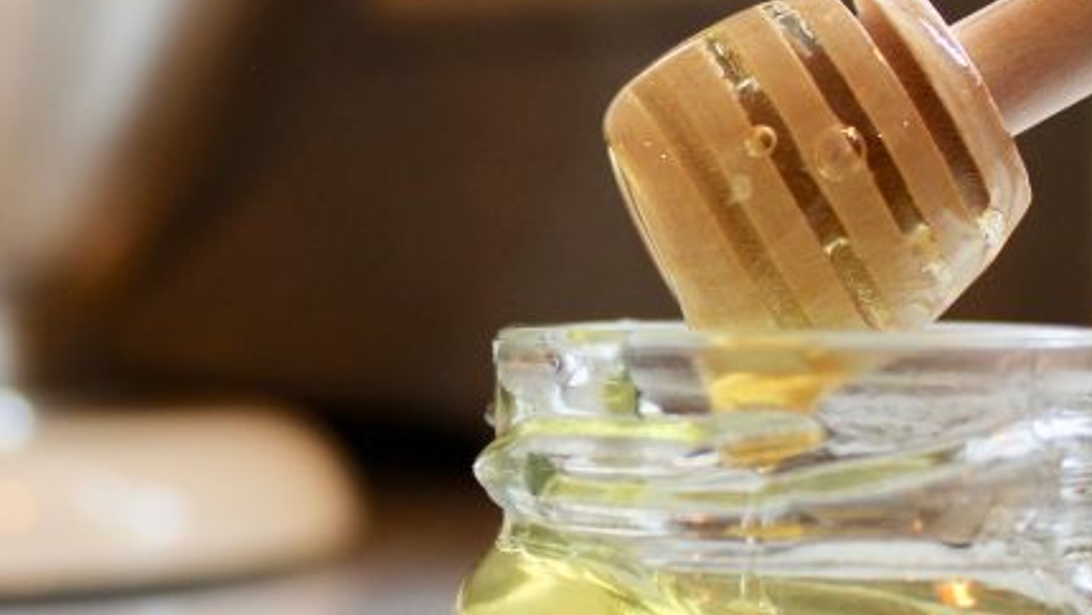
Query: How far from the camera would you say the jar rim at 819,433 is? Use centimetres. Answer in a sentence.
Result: From the lens, the jar rim at 819,433 is about 23.6 centimetres away.
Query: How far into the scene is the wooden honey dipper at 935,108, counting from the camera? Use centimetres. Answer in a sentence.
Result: The depth of the wooden honey dipper at 935,108 is 24.0 centimetres.
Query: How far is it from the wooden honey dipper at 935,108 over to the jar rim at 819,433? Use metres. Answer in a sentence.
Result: In the real scene, the wooden honey dipper at 935,108 and the jar rim at 819,433 are separated by 0.023 metres, point to point.
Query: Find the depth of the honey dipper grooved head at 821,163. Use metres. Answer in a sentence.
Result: In camera coordinates, the honey dipper grooved head at 821,163 has a depth of 0.238 metres.
